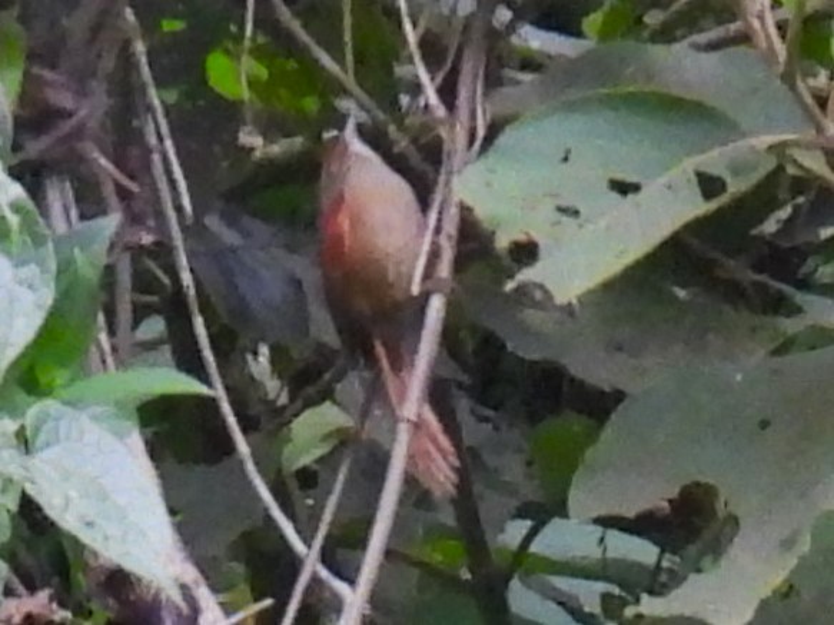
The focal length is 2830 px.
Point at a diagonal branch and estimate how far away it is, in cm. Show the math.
Location: (205, 341)
Opposite edges: (128, 10), (342, 598)
Size in the image = √((342 - 128)² + (598 - 10)²) = 626 px
Actual size ≈ 25.7 cm
Depth = focal length · actual size / size in the image = 2830 · 25.7 / 626 = 116.2 cm
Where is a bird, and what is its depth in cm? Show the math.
Location: (379, 283)
Opposite edges: (348, 120), (434, 495)
Size in the image = √((434 - 348)² + (495 - 120)²) = 385 px
Actual size ≈ 15.9 cm
Depth = focal length · actual size / size in the image = 2830 · 15.9 / 385 = 116.9 cm
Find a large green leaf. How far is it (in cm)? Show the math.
Location: (633, 323)
Opposite edges: (467, 309), (821, 315)
Size in the image = √((821 - 467)² + (315 - 309)²) = 354 px
Actual size ≈ 14.9 cm
Depth = focal length · actual size / size in the image = 2830 · 14.9 / 354 = 119.1 cm
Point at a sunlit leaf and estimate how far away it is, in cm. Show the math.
Location: (607, 182)
Opposite edges: (481, 216), (753, 142)
Size in the image = √((753 - 481)² + (216 - 142)²) = 282 px
Actual size ≈ 11.1 cm
Depth = focal length · actual size / size in the image = 2830 · 11.1 / 282 = 111.4 cm
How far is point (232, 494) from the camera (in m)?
1.28
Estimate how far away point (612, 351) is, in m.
1.18
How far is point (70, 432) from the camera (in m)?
0.99
